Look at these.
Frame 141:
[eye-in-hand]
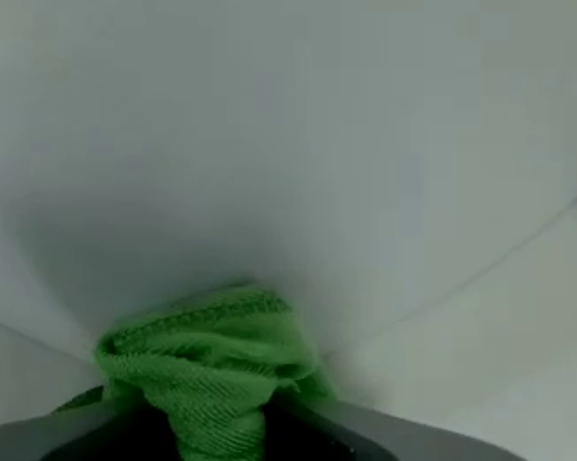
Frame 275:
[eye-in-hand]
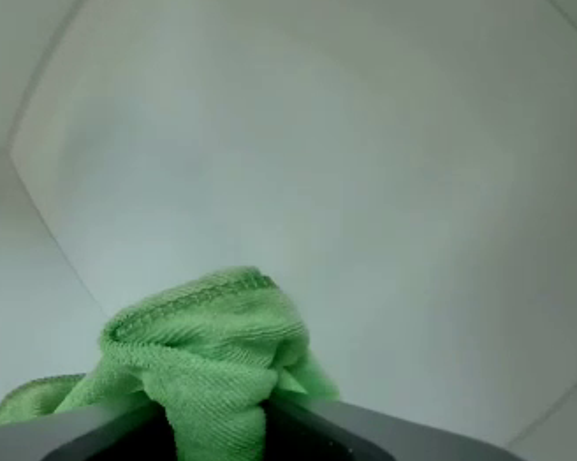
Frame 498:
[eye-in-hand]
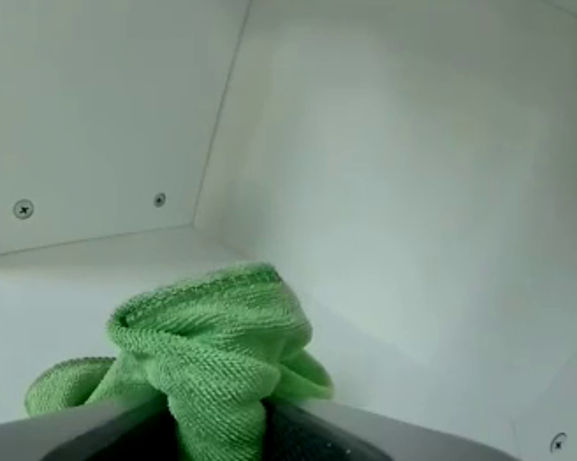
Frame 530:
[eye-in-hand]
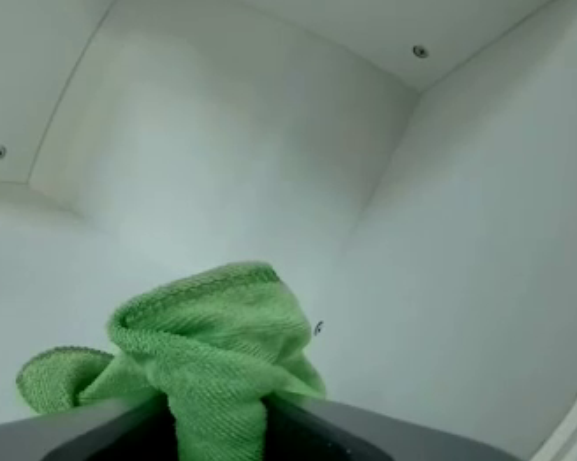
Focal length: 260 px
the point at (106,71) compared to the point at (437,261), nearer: the point at (437,261)
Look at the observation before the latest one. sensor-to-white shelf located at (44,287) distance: 12.6 cm
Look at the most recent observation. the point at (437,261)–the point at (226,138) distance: 22.4 cm
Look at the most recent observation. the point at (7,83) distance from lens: 15.9 cm
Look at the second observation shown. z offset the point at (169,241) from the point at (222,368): 5.7 cm
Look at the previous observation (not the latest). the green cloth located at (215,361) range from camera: 7.6 cm
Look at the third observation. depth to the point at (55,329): 10.7 cm
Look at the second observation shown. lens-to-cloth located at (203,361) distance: 7.6 cm
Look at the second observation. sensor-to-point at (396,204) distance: 11.7 cm
